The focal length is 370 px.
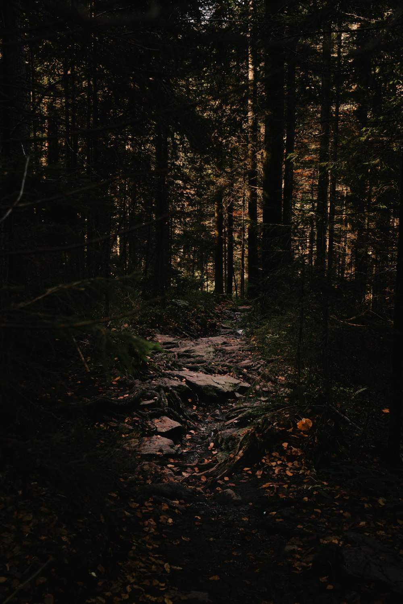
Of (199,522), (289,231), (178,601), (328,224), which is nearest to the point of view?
(178,601)

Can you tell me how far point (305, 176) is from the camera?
19250mm

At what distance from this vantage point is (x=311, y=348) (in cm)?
617

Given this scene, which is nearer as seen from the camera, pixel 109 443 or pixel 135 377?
pixel 109 443

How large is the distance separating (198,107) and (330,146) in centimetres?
534

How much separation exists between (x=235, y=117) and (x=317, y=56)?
352 centimetres

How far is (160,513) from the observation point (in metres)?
4.83

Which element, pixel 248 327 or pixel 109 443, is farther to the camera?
pixel 248 327

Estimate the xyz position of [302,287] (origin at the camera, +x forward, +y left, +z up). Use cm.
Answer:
(617, -170, 25)

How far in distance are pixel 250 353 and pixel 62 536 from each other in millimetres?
8886

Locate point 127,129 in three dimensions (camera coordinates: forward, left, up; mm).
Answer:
(7207, 1452, 3399)

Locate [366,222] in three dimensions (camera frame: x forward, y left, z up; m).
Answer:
(9.64, -4.35, 2.10)

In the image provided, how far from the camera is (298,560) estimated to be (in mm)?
4180

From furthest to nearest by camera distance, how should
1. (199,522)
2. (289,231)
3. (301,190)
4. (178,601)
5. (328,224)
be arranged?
1. (301,190)
2. (289,231)
3. (328,224)
4. (199,522)
5. (178,601)

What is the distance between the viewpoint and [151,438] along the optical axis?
6.84 metres

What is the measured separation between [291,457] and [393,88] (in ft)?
20.7

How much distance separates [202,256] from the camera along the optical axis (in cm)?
3306

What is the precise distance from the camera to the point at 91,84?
392 inches

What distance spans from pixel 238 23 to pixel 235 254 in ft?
111

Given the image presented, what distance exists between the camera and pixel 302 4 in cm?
668

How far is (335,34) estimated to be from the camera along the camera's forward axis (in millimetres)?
12945

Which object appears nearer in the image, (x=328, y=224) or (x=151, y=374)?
(x=328, y=224)

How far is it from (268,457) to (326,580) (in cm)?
242
